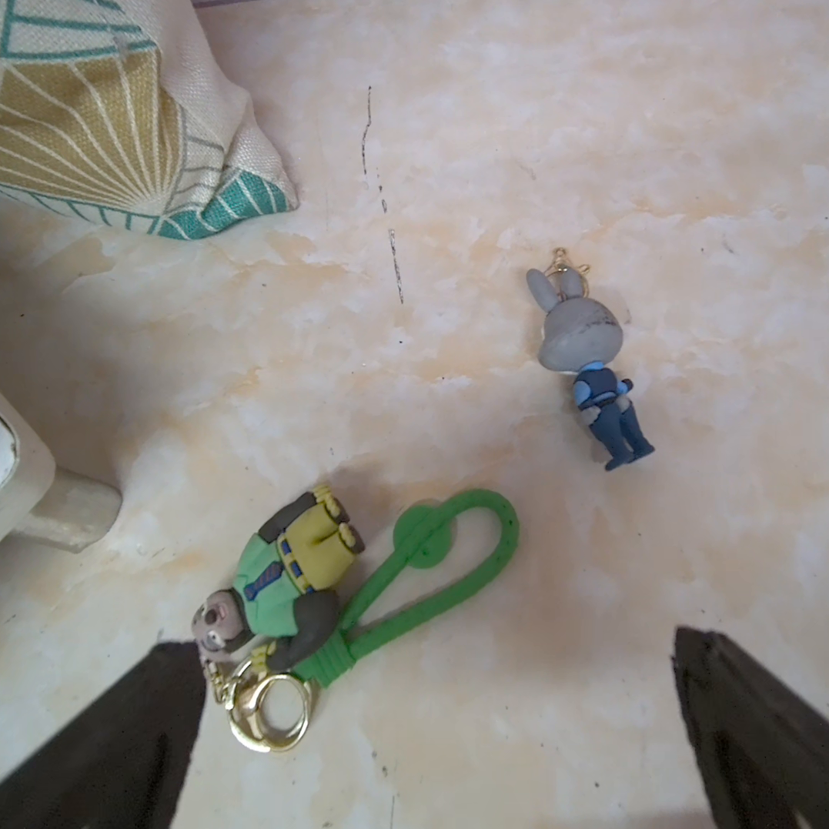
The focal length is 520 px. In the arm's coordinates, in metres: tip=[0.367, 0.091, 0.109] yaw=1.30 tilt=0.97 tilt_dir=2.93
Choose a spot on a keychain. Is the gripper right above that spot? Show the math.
Keychain: pixel (284, 595)
Spot straight below the gripper: (462, 685)
Gap right in the image ≈ -0.060 m
Gap up in the image ≈ 0.025 m
Image right, in the arm's axes = (cos(yaw), sin(yaw)) = (cos(1.30), sin(1.30)) = (0.267, 0.964)
Image up, in the arm's axes = (-sin(yaw), cos(yaw)) = (-0.964, 0.267)
Move = gap right * image right + gap up * image up = -0.060 * (0.267, 0.964) + 0.025 * (-0.964, 0.267) = (-0.040, -0.051) m
Target = tip + move = (0.367, 0.091) + (-0.040, -0.051) = (0.327, 0.040) m
Distance to move = sqrt((-0.040)^2 + (-0.051)^2) = 0.065 m
Lined up (within 0.02 m)? 0.065 >= 0.02, so no
